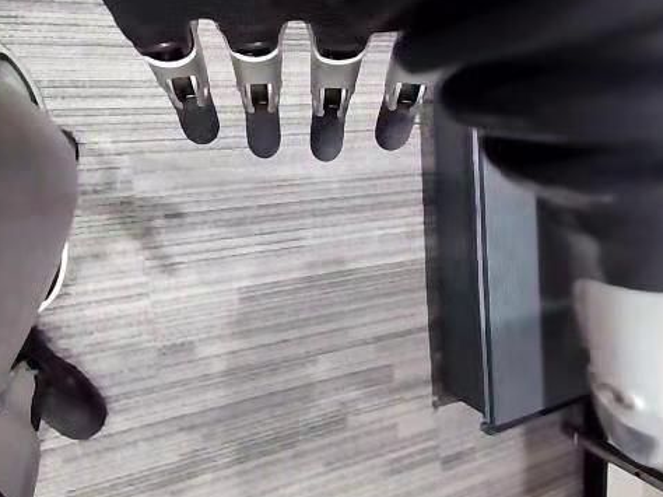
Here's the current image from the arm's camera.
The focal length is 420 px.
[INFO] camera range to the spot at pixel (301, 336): 67.0cm.
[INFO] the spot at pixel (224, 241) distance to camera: 61.1cm.
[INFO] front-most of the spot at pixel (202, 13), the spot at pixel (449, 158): The spot at pixel (202, 13).
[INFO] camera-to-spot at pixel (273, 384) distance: 65.9cm.
